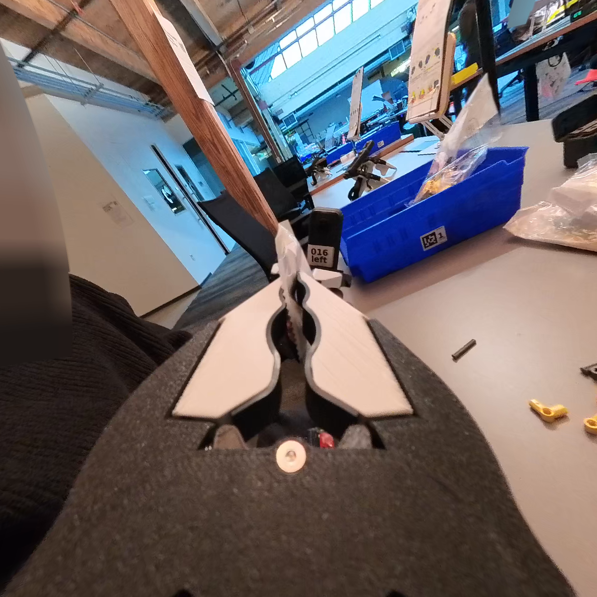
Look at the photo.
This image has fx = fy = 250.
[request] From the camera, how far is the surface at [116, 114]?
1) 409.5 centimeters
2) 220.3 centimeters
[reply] 1
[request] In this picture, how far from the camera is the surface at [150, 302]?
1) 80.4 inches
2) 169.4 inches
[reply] 2
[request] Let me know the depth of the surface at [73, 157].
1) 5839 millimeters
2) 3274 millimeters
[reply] 2
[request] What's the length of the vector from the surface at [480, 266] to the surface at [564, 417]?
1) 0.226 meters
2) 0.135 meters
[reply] 1
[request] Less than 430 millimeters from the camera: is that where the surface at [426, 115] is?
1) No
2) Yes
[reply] 1
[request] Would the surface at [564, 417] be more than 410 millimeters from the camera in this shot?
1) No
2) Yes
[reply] 1
